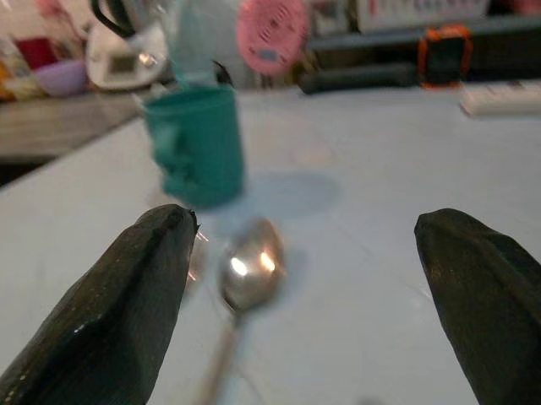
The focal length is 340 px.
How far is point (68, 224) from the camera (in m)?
0.323
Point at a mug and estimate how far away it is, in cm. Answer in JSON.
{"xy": [209, 170], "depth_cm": 27.4}
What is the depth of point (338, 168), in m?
0.347
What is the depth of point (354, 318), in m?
0.185
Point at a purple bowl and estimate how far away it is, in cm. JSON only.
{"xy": [62, 79], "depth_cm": 91.4}
